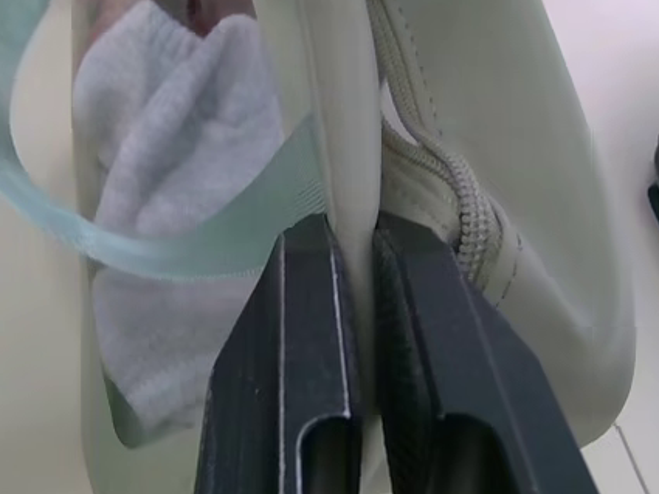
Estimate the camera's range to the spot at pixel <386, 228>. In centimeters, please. 8.5 cm
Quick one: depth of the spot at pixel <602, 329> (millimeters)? 106 mm
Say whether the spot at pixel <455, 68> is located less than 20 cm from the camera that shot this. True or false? True
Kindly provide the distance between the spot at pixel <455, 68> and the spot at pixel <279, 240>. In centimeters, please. 6.1 cm
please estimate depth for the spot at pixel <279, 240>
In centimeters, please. 8.0 cm
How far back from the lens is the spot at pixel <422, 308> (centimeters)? 6.8 cm
